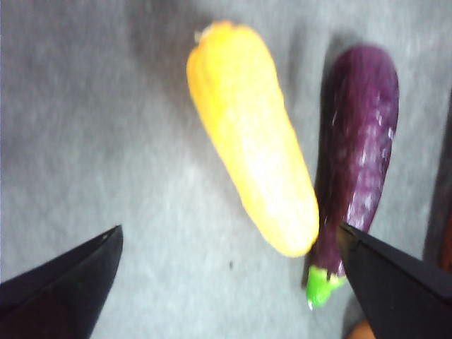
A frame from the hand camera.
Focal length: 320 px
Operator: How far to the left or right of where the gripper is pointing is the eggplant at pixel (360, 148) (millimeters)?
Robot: 77 millimeters to the right.
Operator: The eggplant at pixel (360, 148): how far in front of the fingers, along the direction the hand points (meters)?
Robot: 0.069 meters.
